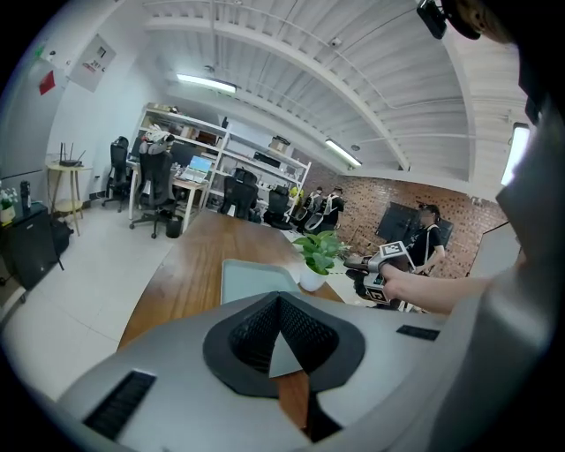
**Question:** Where in the image can you see the tray?
**Answer:** <251, 277>

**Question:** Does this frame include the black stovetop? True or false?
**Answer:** false

